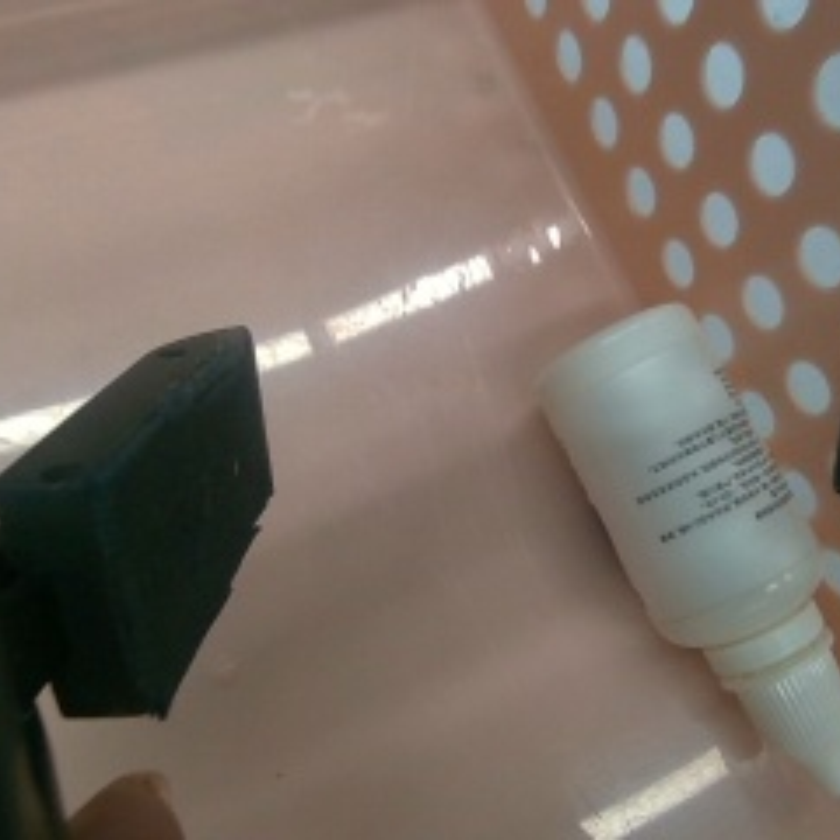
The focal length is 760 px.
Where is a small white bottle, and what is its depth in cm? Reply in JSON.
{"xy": [698, 484], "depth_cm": 11.7}
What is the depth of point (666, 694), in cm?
13.7
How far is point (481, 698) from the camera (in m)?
0.131
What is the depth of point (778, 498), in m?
0.120
